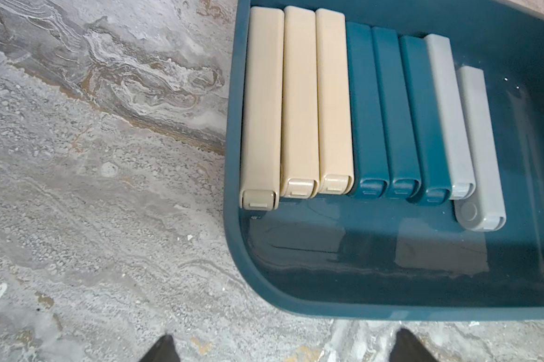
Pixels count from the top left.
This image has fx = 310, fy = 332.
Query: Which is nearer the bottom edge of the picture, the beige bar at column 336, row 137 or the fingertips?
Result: The fingertips.
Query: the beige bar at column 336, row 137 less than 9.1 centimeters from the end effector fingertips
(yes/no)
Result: No.
